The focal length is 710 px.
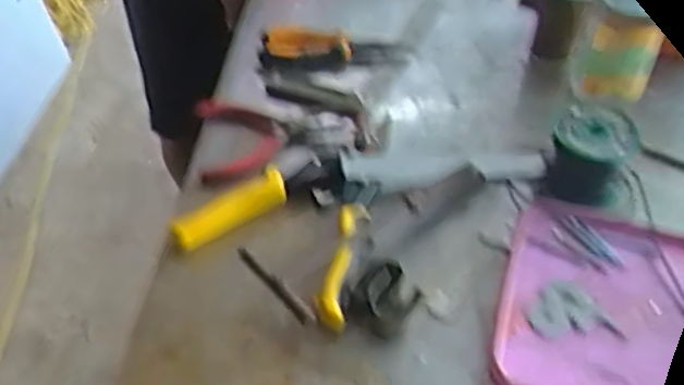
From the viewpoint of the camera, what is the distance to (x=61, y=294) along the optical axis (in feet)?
5.104

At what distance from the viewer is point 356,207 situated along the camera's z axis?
57.8cm

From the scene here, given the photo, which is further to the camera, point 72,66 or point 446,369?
point 72,66

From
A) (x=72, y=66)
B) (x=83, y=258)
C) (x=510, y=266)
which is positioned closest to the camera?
(x=510, y=266)

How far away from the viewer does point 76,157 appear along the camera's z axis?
1.792 metres

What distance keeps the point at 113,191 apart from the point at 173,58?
0.864 meters

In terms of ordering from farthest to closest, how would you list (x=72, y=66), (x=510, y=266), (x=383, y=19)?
1. (x=72, y=66)
2. (x=383, y=19)
3. (x=510, y=266)

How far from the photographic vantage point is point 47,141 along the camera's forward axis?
1.785 metres

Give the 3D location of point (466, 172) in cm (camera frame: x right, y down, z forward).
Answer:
(11.1, -1.8, 63.4)

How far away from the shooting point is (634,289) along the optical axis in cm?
54.6

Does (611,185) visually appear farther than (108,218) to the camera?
No

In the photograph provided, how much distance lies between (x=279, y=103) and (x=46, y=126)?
1.288m

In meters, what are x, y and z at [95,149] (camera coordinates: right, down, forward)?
(-0.620, -0.108, 1.793)

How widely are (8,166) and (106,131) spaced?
0.246m

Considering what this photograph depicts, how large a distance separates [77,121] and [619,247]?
1.570m

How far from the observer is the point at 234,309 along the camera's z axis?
522 millimetres

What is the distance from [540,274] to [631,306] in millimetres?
69

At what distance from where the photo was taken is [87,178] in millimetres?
1767

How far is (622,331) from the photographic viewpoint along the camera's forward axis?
1.683 ft

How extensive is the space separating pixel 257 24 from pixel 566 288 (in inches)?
20.28

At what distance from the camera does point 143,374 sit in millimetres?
486

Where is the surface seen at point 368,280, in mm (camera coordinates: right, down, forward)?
(20, 65, 528)

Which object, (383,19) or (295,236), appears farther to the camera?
(383,19)
